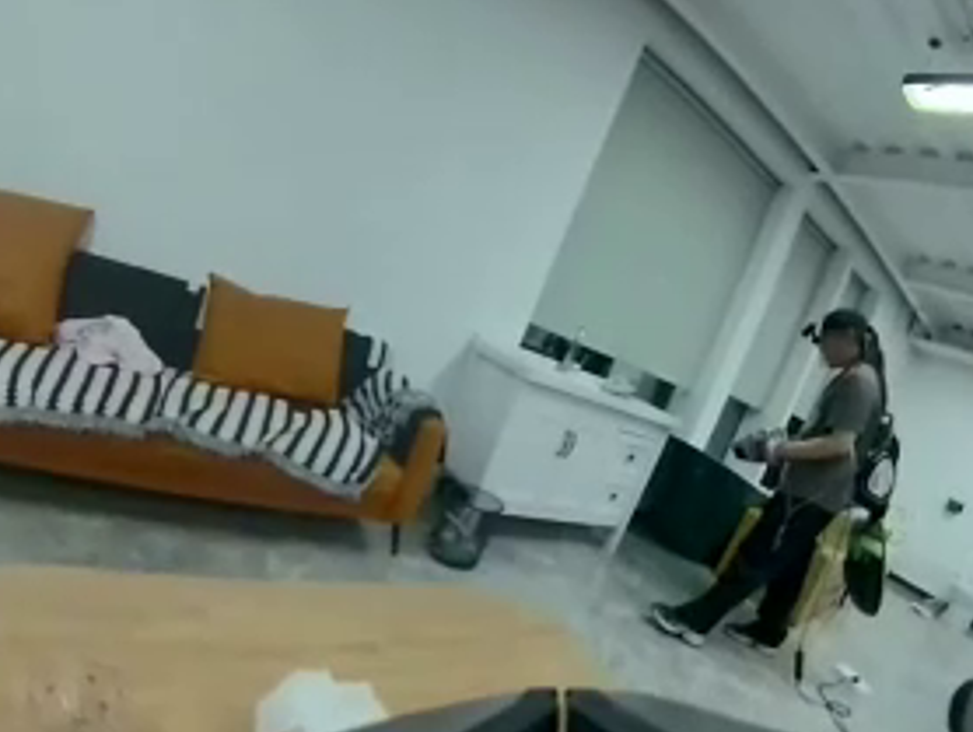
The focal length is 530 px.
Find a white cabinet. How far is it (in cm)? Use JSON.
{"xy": [554, 460], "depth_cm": 230.5}
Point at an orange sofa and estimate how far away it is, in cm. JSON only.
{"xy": [169, 464], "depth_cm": 123.2}
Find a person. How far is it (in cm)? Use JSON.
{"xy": [799, 488], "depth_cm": 218.4}
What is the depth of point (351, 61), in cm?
165.2
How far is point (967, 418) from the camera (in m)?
4.719
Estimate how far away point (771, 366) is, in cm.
425.6
